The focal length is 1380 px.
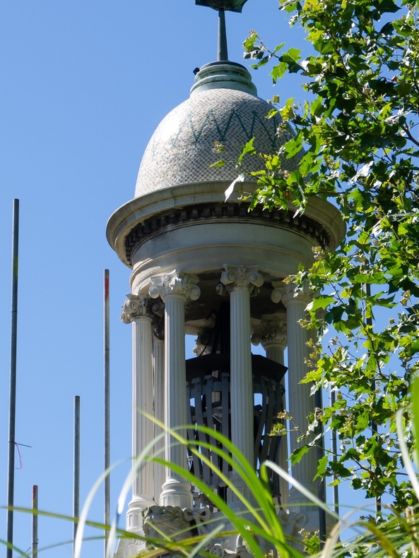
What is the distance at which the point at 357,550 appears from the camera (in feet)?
10.4

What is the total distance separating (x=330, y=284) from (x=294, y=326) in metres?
12.4

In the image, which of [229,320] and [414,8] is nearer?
[414,8]

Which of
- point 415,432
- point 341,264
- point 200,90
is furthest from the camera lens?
point 200,90

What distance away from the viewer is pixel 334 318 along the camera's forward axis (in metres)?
11.1

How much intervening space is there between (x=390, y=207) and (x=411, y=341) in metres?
1.20

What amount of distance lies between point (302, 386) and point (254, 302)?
3161 mm

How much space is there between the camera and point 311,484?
72.1 ft

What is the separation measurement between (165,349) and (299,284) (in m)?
12.1

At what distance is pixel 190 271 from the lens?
23.7 metres

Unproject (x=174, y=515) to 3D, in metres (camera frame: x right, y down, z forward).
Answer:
(-0.55, 3.69, 21.50)

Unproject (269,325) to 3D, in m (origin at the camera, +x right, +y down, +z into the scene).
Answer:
(1.15, 0.89, 26.39)

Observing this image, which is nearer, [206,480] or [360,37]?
[360,37]

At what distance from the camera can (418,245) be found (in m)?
10.2

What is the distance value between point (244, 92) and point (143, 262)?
12.8 ft

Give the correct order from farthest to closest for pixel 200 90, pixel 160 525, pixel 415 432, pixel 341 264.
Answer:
pixel 200 90 > pixel 160 525 > pixel 341 264 > pixel 415 432

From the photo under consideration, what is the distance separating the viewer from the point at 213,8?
27804 millimetres

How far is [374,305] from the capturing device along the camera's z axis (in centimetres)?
1087

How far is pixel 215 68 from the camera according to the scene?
2638 cm

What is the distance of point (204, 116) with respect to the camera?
2428 centimetres

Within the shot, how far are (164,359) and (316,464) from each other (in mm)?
3644

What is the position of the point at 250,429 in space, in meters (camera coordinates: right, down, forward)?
(0.67, 2.47, 22.70)

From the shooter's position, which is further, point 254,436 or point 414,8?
point 254,436
